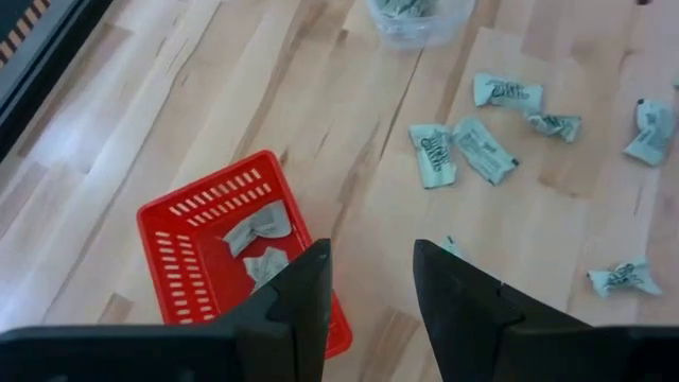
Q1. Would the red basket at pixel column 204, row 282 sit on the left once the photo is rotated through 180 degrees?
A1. no

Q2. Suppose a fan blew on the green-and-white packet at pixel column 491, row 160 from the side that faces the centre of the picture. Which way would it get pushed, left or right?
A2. right

